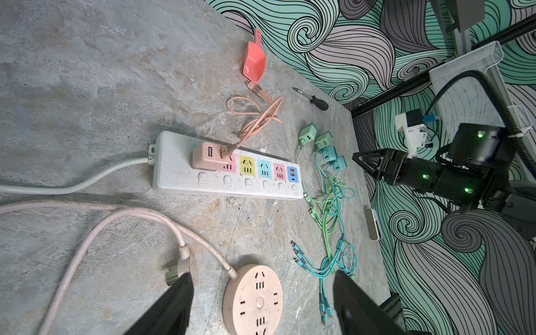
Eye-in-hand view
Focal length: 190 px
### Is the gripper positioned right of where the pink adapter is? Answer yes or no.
Yes.

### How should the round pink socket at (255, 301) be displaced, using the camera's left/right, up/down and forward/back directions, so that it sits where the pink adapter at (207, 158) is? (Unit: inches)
Left by 2.3 in, up by 7.9 in, back by 1.7 in.

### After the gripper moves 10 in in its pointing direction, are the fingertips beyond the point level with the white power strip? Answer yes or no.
Yes.

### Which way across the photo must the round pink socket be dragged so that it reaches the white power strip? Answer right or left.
Left.

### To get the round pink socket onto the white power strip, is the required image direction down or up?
Up.

